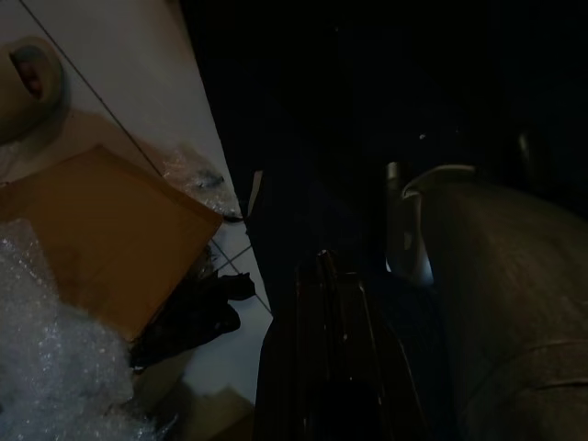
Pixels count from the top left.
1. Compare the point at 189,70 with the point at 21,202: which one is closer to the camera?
the point at 21,202
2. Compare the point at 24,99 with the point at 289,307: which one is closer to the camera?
the point at 289,307
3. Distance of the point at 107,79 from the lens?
63.0 cm
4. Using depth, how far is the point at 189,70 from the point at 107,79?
14.7 cm
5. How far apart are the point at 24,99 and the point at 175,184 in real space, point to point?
27.8 cm
